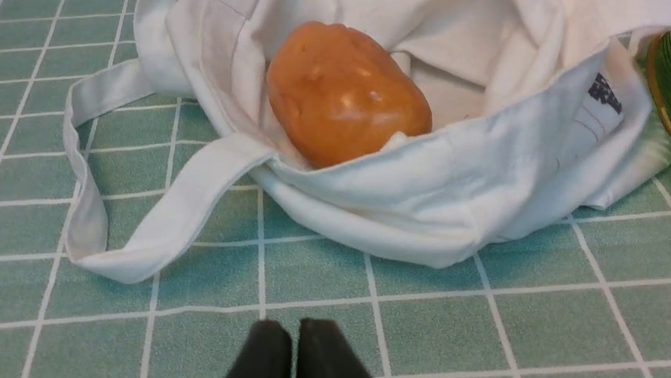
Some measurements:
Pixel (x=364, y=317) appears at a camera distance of 289 mm.
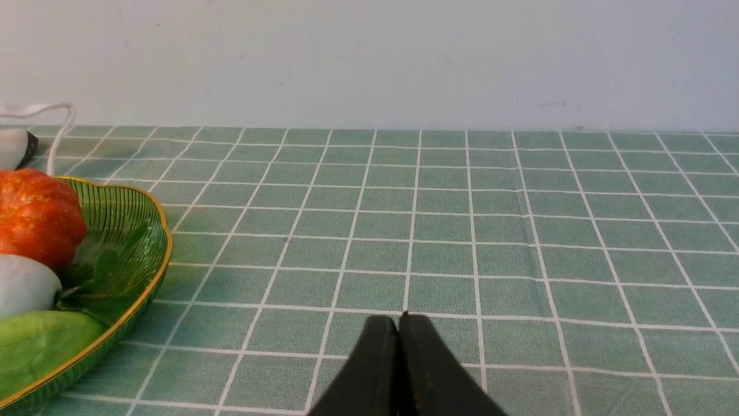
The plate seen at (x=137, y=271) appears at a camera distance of 362 mm.
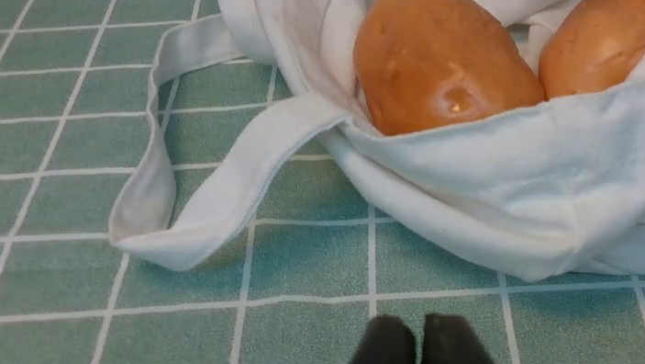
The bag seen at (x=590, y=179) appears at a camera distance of 262 mm.
